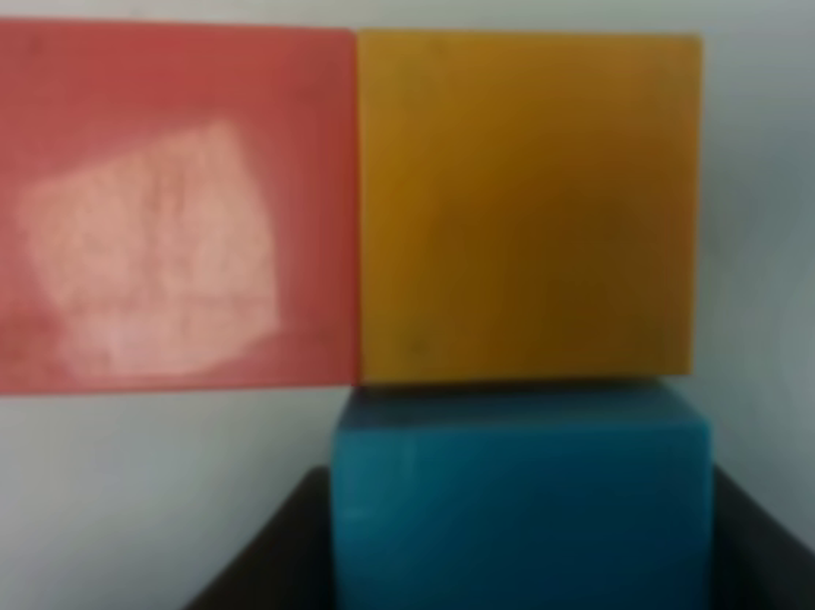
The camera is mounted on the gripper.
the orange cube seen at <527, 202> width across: 3.8 cm
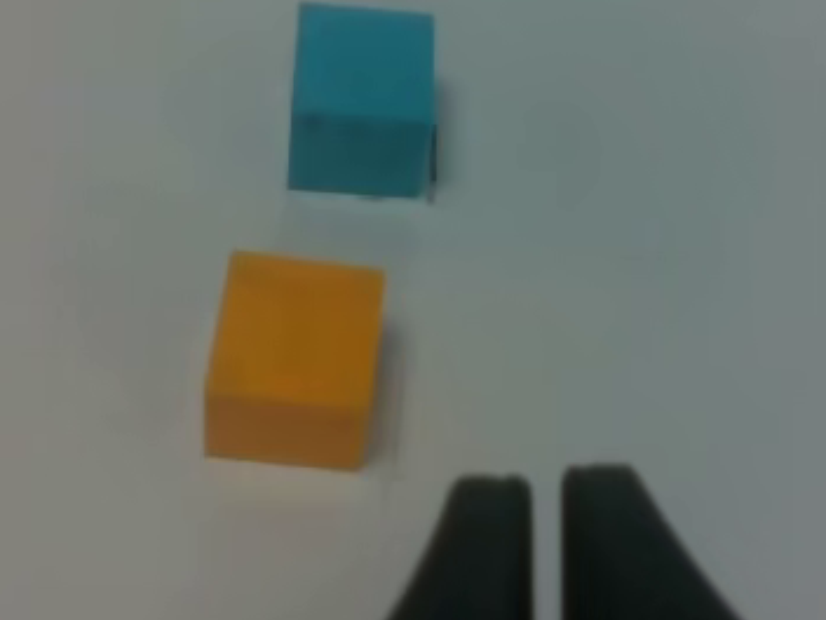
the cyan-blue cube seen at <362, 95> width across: 4.1 cm
